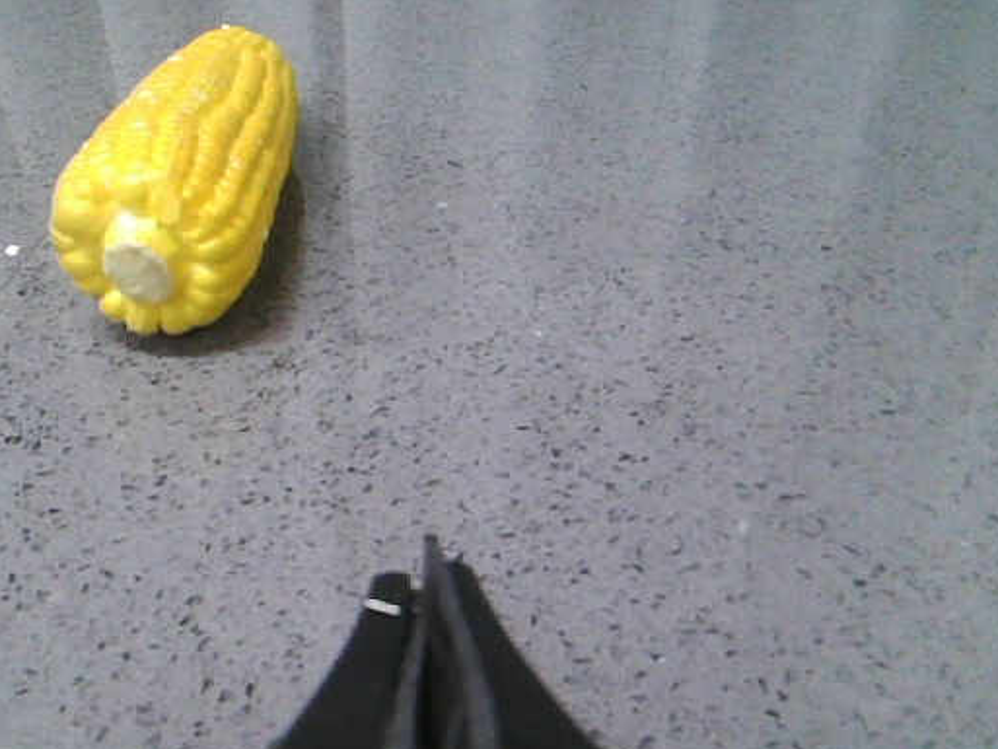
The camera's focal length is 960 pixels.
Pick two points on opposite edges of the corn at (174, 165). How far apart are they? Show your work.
True size ≈ 5.4 cm
Edges: (111, 111), (266, 244)
Size in the image = √((266 − 111)² + (244 − 111)²) = 204 px
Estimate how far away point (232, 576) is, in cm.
18.3
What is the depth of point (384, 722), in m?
0.080
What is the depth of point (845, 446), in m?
0.215
